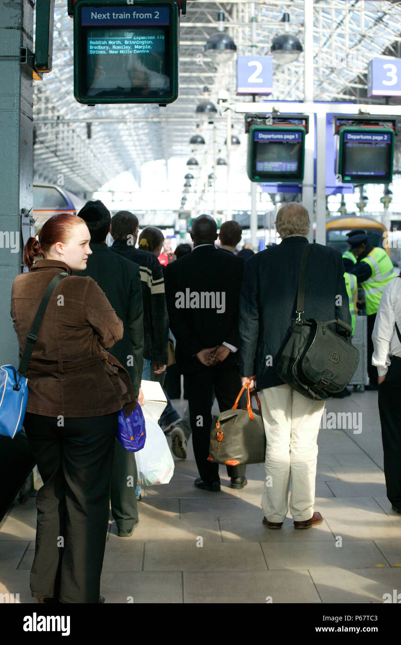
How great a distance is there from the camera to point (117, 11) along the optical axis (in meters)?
5.31

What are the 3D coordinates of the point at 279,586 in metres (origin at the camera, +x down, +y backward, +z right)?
(1.33, -3.99, 0.40)

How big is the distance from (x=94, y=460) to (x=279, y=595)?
4.03ft

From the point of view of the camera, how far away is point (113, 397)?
11.1ft

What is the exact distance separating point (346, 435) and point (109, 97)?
13.2ft

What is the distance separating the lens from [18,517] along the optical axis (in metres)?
5.05

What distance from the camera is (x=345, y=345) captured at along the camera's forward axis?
4.52 meters

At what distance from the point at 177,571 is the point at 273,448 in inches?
38.7

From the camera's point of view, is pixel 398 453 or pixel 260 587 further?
pixel 398 453

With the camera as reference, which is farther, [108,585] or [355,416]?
[355,416]

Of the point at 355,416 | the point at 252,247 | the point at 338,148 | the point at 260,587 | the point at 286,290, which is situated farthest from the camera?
the point at 252,247

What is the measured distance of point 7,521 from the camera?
4953 mm

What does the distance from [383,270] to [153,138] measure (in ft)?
176

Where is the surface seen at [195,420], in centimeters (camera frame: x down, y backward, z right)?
(69, -557, -3)

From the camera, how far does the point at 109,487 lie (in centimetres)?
350

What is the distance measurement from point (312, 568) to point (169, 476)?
0.97 meters

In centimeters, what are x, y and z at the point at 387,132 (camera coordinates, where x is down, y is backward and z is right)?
(-285, -1188, 281)

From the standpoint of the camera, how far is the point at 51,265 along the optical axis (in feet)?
10.9

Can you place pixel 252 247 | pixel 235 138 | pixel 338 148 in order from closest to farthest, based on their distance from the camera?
pixel 338 148, pixel 252 247, pixel 235 138

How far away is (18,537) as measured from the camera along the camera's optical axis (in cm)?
468

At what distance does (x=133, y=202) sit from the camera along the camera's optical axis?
69.9 metres

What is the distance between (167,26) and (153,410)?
8.33 ft

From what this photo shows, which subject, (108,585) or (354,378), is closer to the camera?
(108,585)
